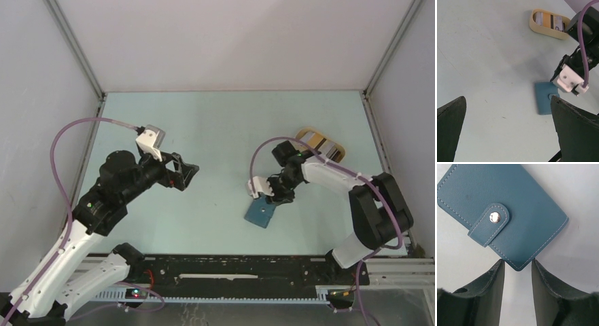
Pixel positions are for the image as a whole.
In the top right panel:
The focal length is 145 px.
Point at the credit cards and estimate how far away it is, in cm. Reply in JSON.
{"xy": [549, 19], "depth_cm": 60.4}
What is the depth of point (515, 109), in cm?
44.3
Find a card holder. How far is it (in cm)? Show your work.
Position in the image: (544, 98)
Edges: (545, 82), (549, 114)
Span in the image = sqrt((549 - 545)**2 + (114 - 82)**2) = 32 px
Actual span ~ 10.7 cm
Depth = focal length * actual span / span in the image = 145 * 10.7 / 32 = 48.5 cm
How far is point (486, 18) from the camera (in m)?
0.564
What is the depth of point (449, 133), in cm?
10.7
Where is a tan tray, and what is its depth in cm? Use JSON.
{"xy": [544, 31], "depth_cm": 58.0}
